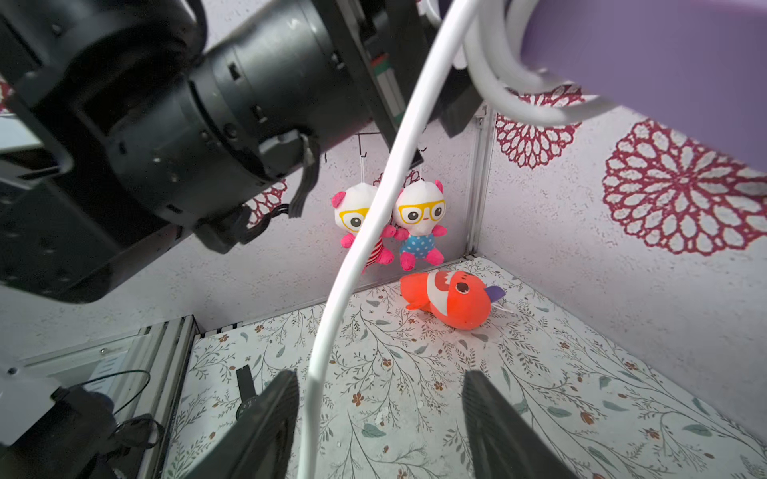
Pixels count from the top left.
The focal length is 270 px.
[INFO] the orange shark plush seen at <454, 295> measured length: 187 millimeters
[INFO] width of the orange shark plush seen at <454, 295>: 91 millimeters
